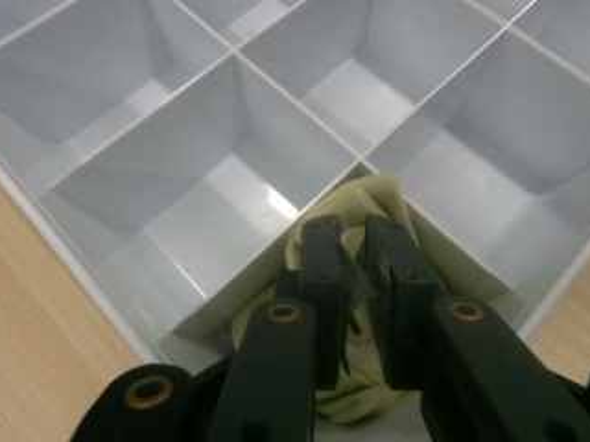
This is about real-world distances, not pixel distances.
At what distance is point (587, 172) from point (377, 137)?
0.088 metres

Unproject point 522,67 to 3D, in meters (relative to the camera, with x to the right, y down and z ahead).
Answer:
(0.087, -0.059, 0.148)

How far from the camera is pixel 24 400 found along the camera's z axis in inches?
6.37

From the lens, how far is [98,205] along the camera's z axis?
0.492ft

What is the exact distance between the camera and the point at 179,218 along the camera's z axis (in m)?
0.181

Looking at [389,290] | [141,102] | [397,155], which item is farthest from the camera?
[141,102]

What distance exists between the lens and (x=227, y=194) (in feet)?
0.602

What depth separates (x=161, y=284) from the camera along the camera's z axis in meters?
0.171

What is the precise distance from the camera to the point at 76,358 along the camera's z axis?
6.53 inches

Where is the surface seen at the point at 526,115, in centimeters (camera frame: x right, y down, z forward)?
(9.5, -4.4, 16.0)

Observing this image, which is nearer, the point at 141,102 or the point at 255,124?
the point at 255,124

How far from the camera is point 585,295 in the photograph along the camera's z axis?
16.4cm

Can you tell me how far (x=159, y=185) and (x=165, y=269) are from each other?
0.036 meters

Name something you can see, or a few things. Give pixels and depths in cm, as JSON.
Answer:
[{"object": "yellow cloth", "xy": [375, 196], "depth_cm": 9.9}]

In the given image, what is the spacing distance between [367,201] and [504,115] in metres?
0.109

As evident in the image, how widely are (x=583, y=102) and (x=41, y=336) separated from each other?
23.0cm

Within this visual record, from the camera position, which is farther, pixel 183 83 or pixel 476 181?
pixel 183 83

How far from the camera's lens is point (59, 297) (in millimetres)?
174
